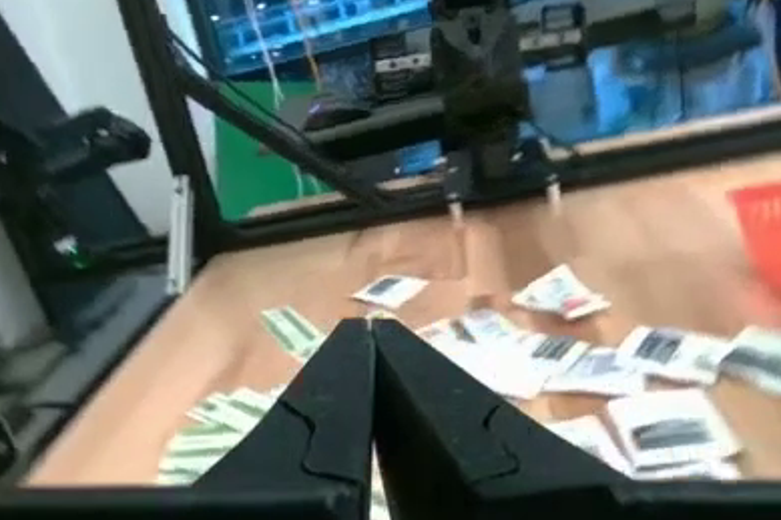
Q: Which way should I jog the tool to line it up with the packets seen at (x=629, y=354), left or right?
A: right
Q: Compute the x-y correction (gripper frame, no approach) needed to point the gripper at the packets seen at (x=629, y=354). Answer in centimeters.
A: 18.7 cm right / 15.9 cm down
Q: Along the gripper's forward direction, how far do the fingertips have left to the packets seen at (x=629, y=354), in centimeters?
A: 26.0 cm
